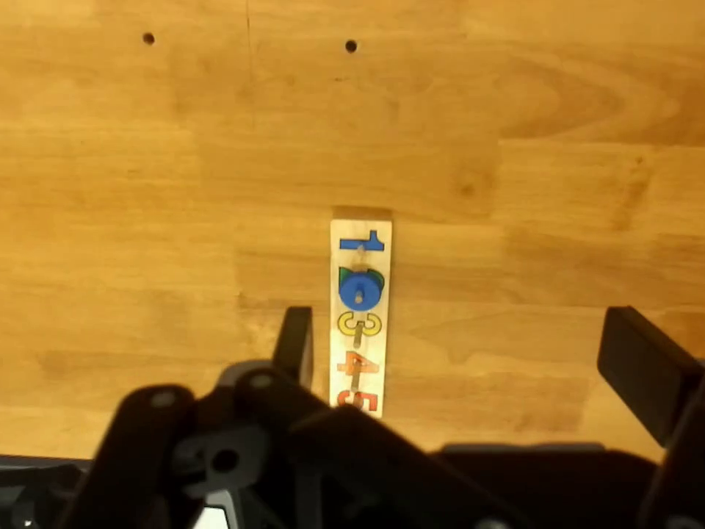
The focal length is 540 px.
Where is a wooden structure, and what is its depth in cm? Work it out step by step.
Pixel: (374, 344)
Endpoints: (330, 313), (387, 314)
Span in pixels = √((387 - 330)² + (314 - 313)²) = 57 px
Physical span ≈ 5.5 cm
Distance = focal length · physical span / span in pixels = 540 · 5.5 / 57 = 52.1 cm
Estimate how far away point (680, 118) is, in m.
0.425
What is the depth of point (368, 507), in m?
0.080
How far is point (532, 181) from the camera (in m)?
0.453
